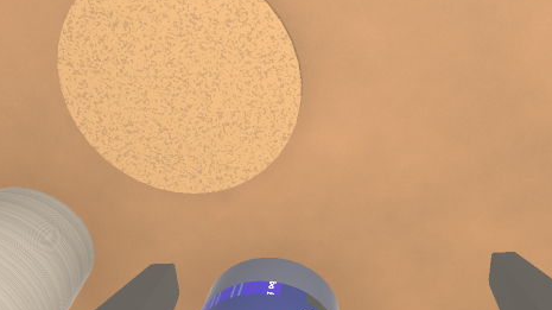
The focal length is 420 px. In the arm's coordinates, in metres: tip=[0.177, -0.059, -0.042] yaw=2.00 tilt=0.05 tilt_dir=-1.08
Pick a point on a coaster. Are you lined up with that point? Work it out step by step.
Coaster: pixel (179, 74)
Spot straight below the gripper: (337, 183)
Error right in the image ≈ -0.057 m
Error up in the image ≈ 0.048 m
Image right, in the arm's axes = (cos(yaw), sin(yaw)) = (cos(2.00), sin(2.00)) = (-0.416, 0.909)
Image up, in the arm's axes = (-sin(yaw), cos(yaw)) = (-0.909, -0.416)
Move = error right * image right + error up * image up = -0.057 * (-0.416, 0.909) + 0.048 * (-0.909, -0.416) = (-0.020, -0.072) m
Target = tip + move = (0.177, -0.059) + (-0.020, -0.072) = (0.157, -0.131) m
Length of the move = sqrt((-0.020)^2 + (-0.072)^2) = 0.075 m
Lined up (within 0.02 m)? 0.075 >= 0.02, so no
